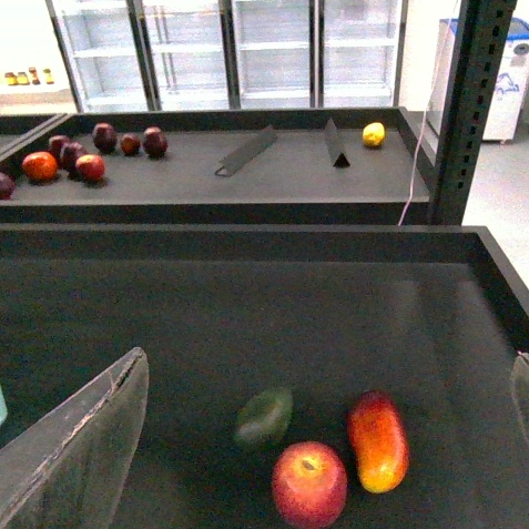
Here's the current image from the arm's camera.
Question: Does the hand have to go higher or lower in its camera image to point at the apple at pixel <308, 470>?
Answer: down

Question: How far back from the lens is the apple at pixel <308, 470> (inches)?
Answer: 17.3 inches

